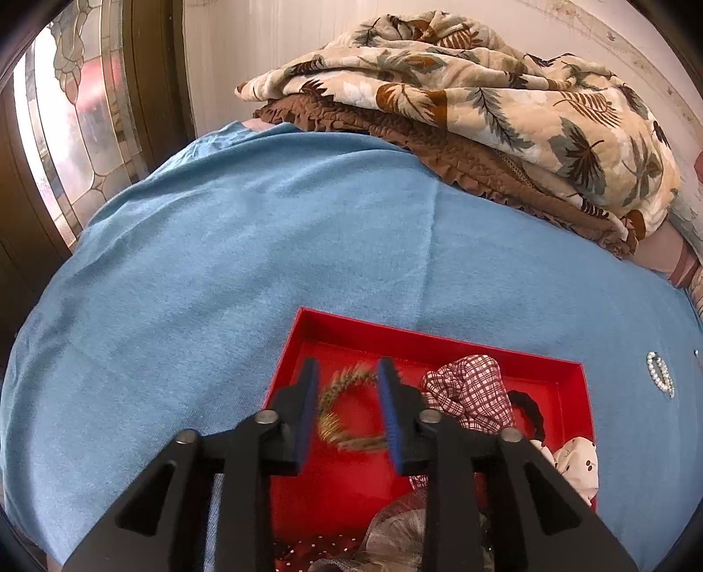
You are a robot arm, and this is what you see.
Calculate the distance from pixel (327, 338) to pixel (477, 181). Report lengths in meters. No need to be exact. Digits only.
0.38
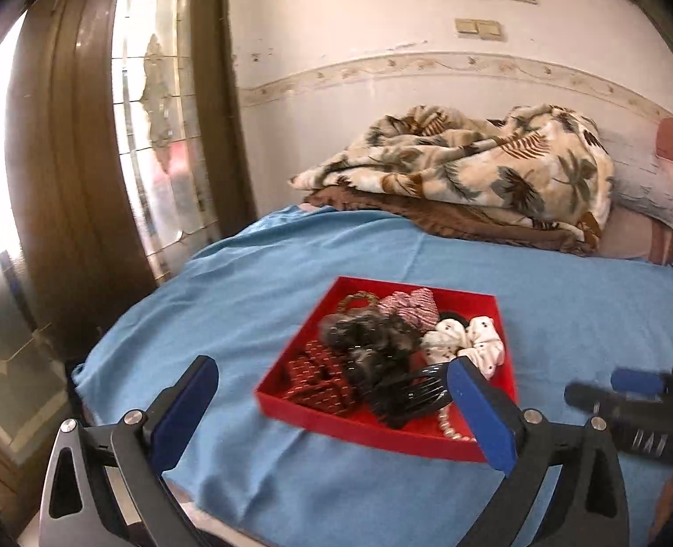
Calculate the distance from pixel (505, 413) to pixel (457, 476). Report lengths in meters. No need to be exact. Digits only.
0.16
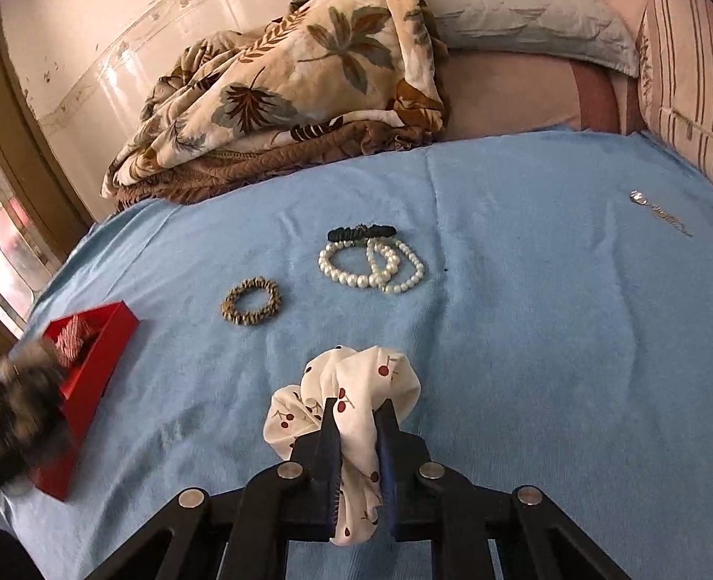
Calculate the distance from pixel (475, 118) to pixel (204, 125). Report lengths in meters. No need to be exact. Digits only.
0.45
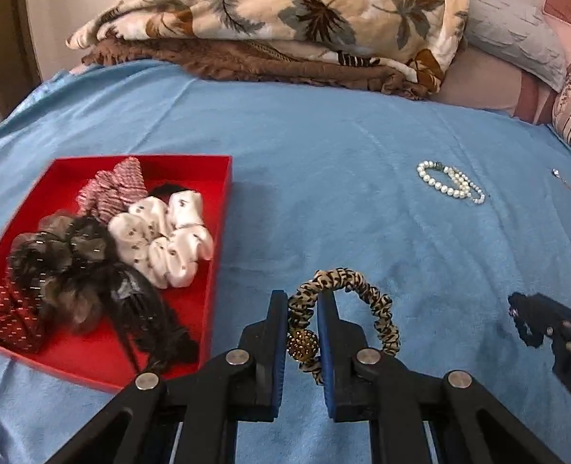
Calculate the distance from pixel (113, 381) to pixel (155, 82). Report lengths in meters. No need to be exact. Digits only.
0.53
